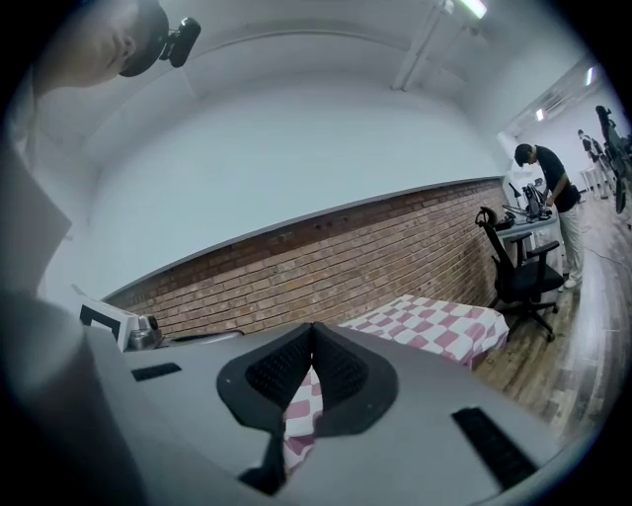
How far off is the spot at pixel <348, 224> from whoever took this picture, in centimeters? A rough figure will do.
95 cm, roughly.
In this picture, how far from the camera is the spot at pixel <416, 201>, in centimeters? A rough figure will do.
Roughly 103 cm from the viewpoint.
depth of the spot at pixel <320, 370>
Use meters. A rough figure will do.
Depth: 0.08 m.
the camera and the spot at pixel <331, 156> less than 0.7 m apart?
Nope
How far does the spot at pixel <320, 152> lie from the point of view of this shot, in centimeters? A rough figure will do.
It's 86 cm away.
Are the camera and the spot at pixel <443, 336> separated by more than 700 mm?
Nope
